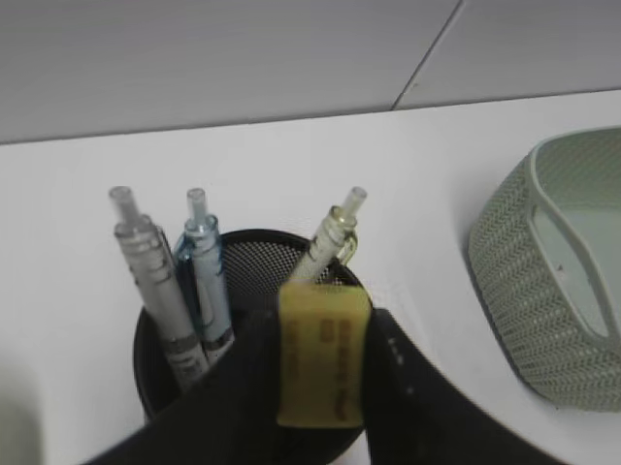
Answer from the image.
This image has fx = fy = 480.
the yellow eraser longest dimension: 0.034 m
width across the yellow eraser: 0.018 m
